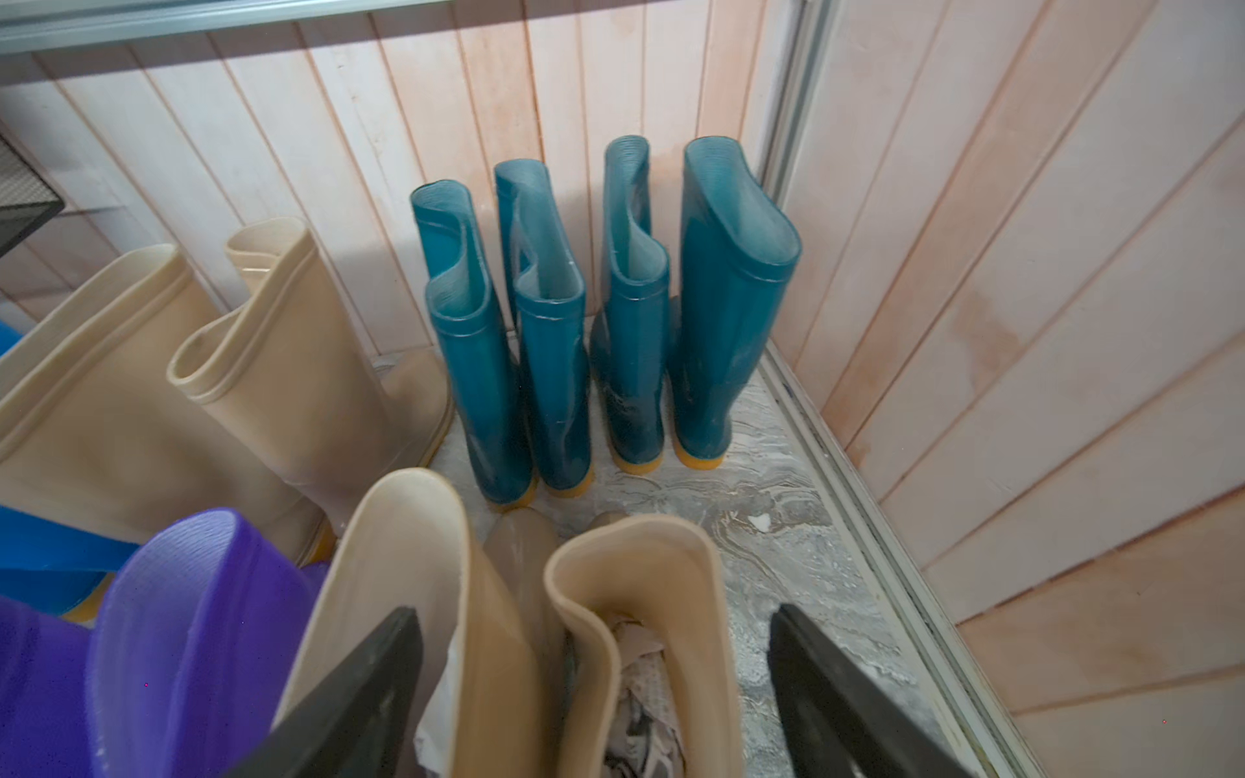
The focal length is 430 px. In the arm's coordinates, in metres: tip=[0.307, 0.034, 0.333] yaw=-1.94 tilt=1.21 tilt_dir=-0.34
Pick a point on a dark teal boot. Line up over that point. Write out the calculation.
Dark teal boot: pixel (464, 312)
Going straight down, the gripper lands at: (614, 686)
Offset right in the picture ≈ -0.088 m
Offset up in the picture ≈ 0.183 m
Picture right, in the arm's axes = (cos(yaw), sin(yaw)) = (cos(-1.94), sin(-1.94)) = (-0.361, -0.933)
Picture up, in the arm's axes = (-sin(yaw), cos(yaw)) = (0.933, -0.361)
Move = offset right × picture right + offset up × picture up = -0.088 × (-0.361, -0.933) + 0.183 × (0.933, -0.361) = (0.203, 0.016) m
New position = tip + move = (0.307, 0.034) + (0.203, 0.016) = (0.510, 0.050) m
Length of the move = √(0.203² + 0.016²) = 0.204 m
Already lined up (within 0.02 m)? 0.204 ≥ 0.02, so no
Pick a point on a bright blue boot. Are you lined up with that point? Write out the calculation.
Bright blue boot: pixel (633, 322)
Going straight down, the gripper lands at: (614, 686)
Offset right in the picture ≈ 0.015 m
Offset up in the picture ≈ 0.191 m
Picture right, in the arm's axes = (cos(yaw), sin(yaw)) = (cos(-1.94), sin(-1.94)) = (-0.361, -0.933)
Picture up, in the arm's axes = (-sin(yaw), cos(yaw)) = (0.933, -0.361)
Move = offset right × picture right + offset up × picture up = 0.015 × (-0.361, -0.933) + 0.191 × (0.933, -0.361) = (0.173, -0.083) m
New position = tip + move = (0.307, 0.034) + (0.173, -0.083) = (0.480, -0.049) m
Length of the move = √(0.173² + (-0.083)²) = 0.192 m
Lined up (within 0.02 m)? 0.192 ≥ 0.02, so no
